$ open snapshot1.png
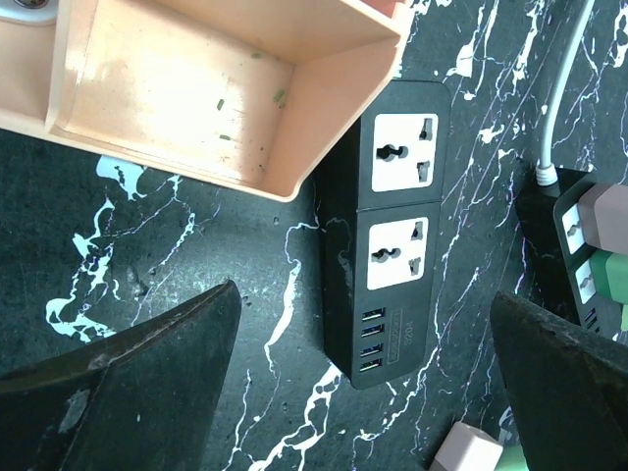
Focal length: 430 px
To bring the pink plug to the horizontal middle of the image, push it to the left.
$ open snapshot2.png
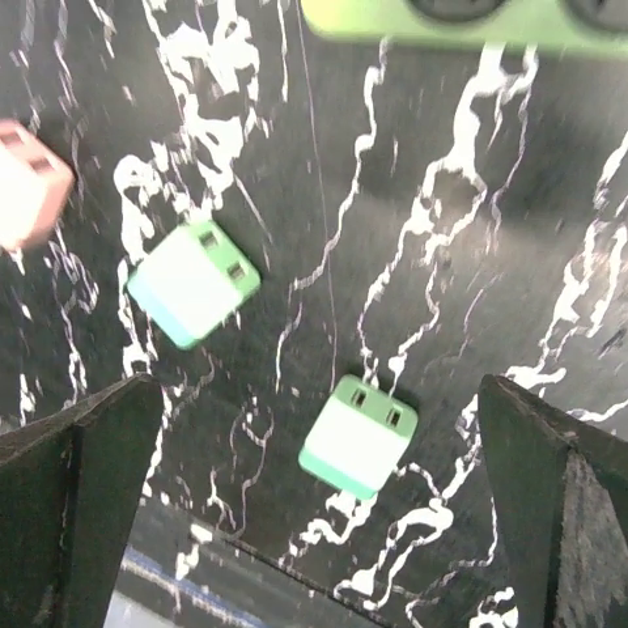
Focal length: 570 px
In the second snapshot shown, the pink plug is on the left.
